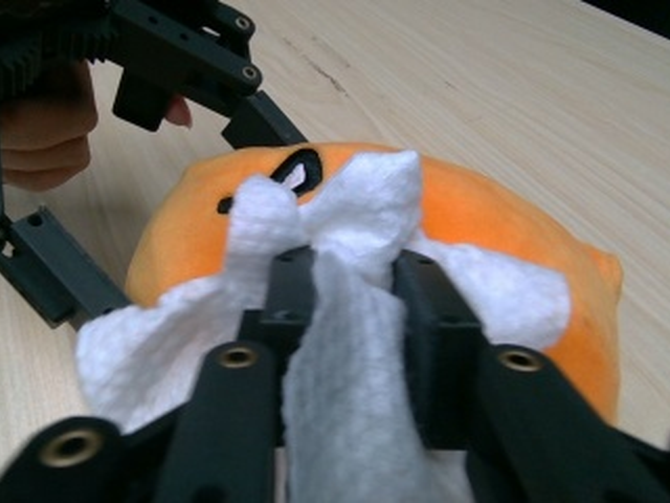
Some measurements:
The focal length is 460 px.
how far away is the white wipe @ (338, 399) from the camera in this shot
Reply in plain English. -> The white wipe @ (338, 399) lies at roughly 6.7 cm from the camera.
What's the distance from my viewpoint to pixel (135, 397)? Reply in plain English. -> Looking through the camera, pixel (135, 397) is about 8.3 cm away.
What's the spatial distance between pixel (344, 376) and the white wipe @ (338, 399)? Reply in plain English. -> A string stretched from pixel (344, 376) to the white wipe @ (338, 399) would measure 0.4 cm.
